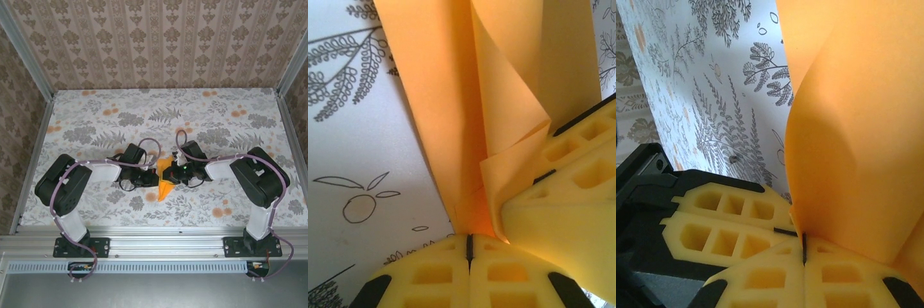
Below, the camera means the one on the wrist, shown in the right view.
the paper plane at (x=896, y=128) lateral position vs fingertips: right by 0.02 m
